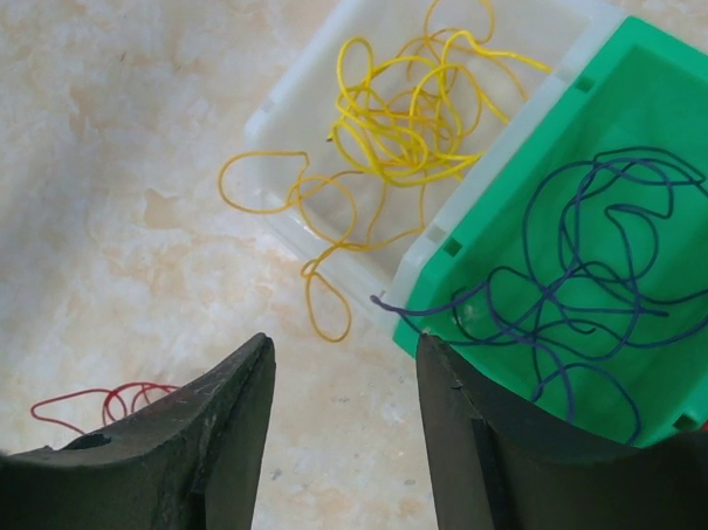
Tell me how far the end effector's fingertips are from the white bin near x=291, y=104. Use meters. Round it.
0.16 meters.
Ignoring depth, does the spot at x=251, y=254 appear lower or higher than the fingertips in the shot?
Higher.
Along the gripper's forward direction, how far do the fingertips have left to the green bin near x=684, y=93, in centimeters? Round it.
12 centimeters.
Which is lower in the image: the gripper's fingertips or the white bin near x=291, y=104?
The gripper's fingertips.
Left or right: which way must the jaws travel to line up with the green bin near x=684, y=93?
Right.
